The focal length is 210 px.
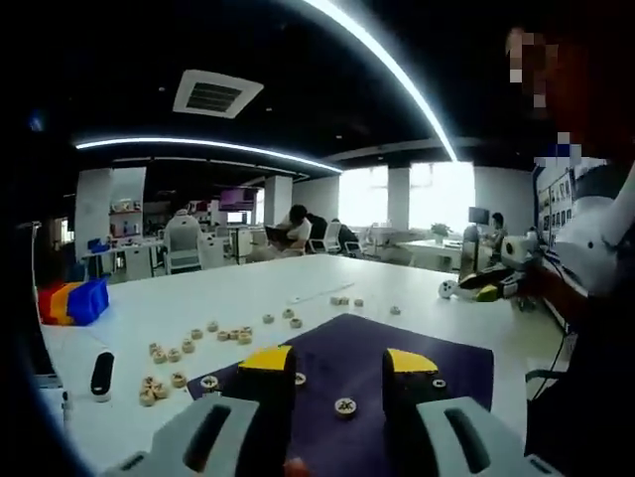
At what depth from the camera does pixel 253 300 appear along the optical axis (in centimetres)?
57.1

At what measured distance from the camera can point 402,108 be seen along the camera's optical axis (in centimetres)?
244.0

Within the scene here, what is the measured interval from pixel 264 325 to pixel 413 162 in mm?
5241

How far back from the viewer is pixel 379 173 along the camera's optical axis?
5.20m

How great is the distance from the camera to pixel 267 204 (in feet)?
20.67

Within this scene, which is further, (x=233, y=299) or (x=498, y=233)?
(x=498, y=233)

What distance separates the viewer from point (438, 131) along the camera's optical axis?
8.345ft

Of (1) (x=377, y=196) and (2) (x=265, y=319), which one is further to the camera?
(1) (x=377, y=196)

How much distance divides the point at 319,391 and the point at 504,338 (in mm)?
409

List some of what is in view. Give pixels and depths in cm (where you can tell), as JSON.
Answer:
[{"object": "purple chessboard", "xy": [427, 343], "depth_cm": 35.8}, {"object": "white table", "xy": [228, 298], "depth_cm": 56.6}, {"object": "black remote", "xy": [101, 373]}]

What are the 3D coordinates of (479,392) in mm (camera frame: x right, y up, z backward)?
(215, -199, -200)

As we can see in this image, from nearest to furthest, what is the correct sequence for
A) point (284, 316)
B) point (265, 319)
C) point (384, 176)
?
point (265, 319), point (284, 316), point (384, 176)

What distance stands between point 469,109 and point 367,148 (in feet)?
8.73

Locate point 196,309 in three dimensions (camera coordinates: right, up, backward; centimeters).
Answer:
(-36.4, -14.4, -46.2)

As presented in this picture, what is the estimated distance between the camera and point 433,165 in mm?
4301

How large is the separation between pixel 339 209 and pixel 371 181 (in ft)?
4.15

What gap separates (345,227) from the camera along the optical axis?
443.3 cm

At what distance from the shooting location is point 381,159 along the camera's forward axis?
4.89 meters
